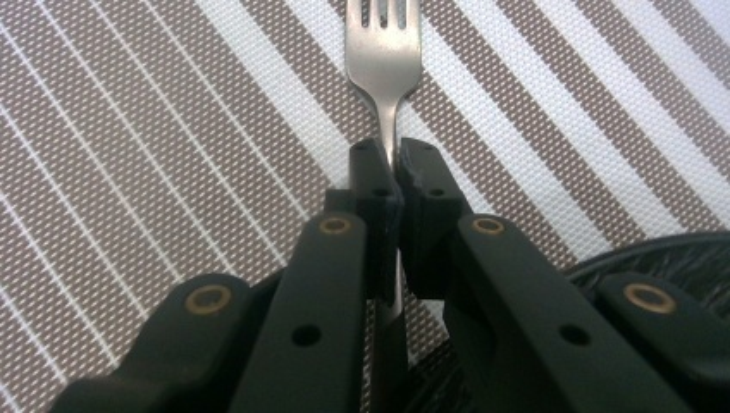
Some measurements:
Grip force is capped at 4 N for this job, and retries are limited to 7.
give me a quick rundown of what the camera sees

A black gripper has its jaws around the handle of a silver fork, with the tines pointing away from the camera. Underneath is a woven surface with brownish grey and white diagonal stripes. A dark, textured object with a curved edge shows at the lower right.

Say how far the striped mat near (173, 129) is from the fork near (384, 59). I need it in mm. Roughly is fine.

65 mm

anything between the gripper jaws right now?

Yes, the jaws are closed around the handle of a metal fork.

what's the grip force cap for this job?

The grip force is capped at 4 N.

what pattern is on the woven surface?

It has diagonal stripes in brownish grey and white.

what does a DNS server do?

It translates domain names into IP addresses.

